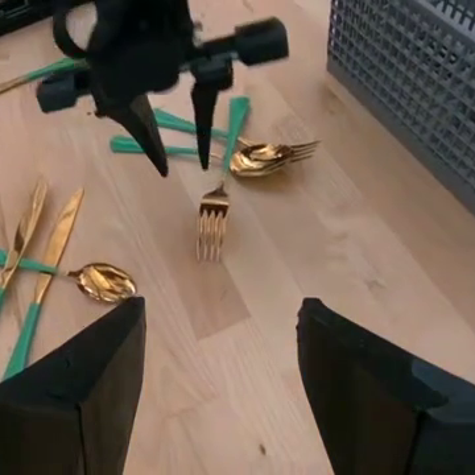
Give the distance from the end effector fingertips to the fork @ (213, 211). Use m.
0.287 meters
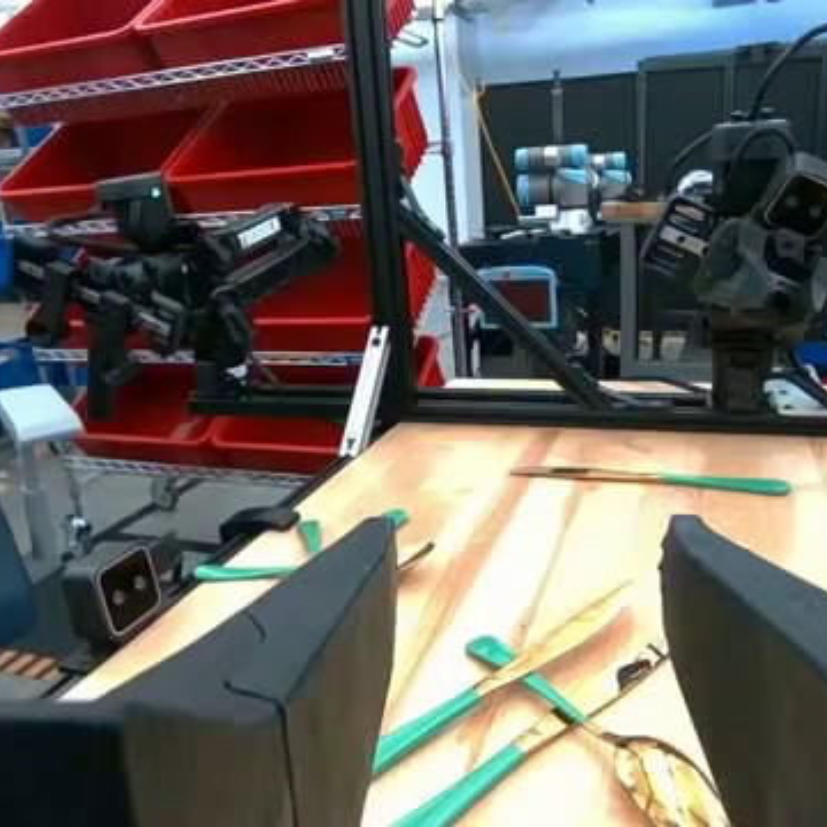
Give the distance from the end effector fingertips to the knife @ (605, 688). Use m.
0.298 meters
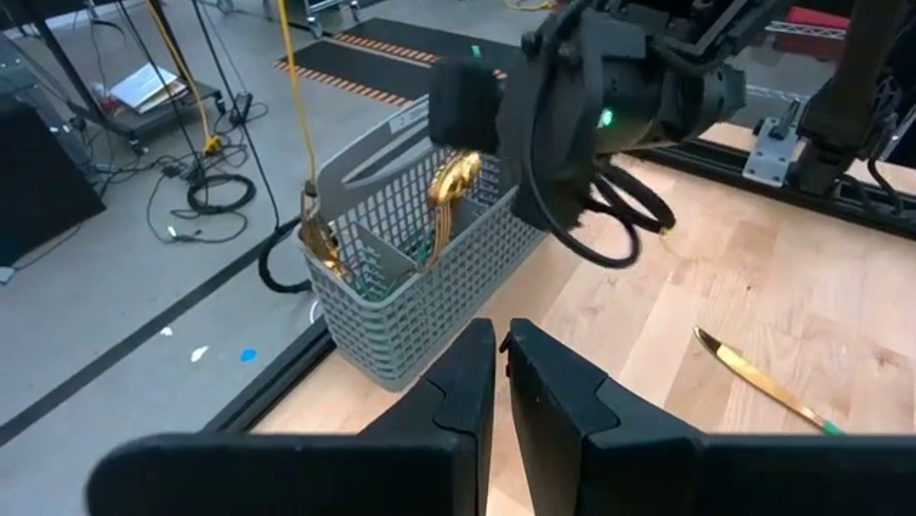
Give the distance from the end effector fingertips to the gold-bladed knife. Use m.
0.439 meters
